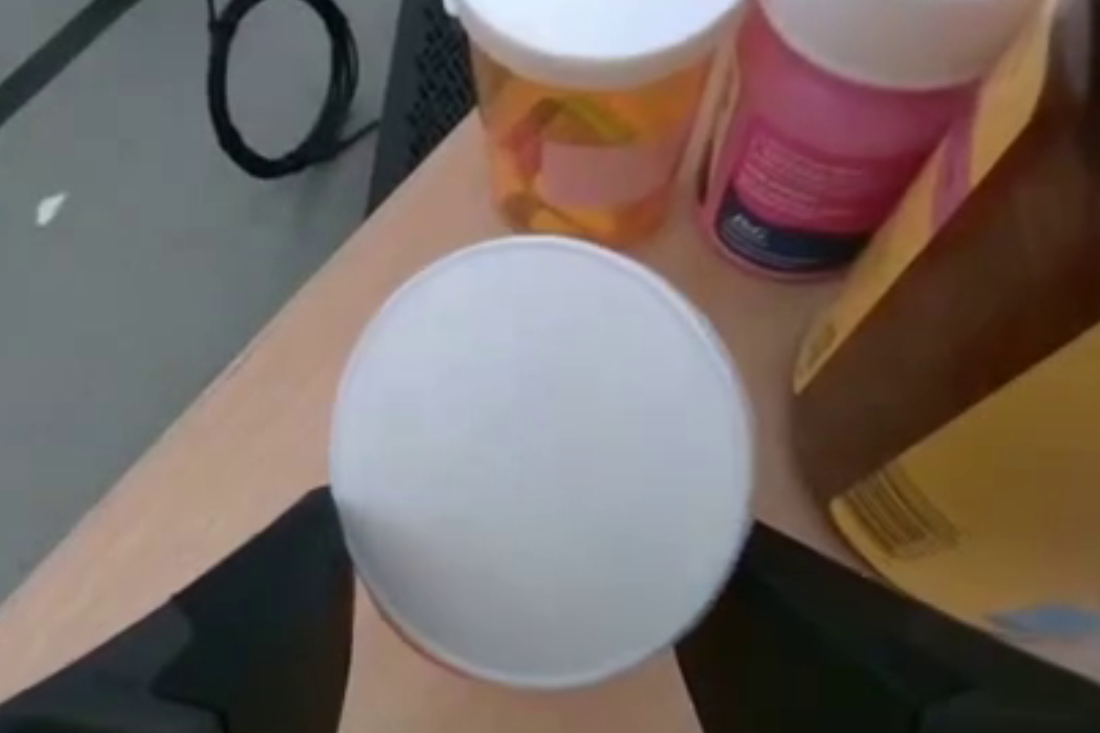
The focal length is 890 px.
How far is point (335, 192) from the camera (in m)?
1.353
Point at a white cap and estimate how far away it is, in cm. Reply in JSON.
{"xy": [543, 422], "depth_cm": 8.9}
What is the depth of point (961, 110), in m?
0.110
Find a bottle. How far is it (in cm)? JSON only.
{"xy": [1046, 370], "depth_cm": 8.8}
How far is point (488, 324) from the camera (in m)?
0.092
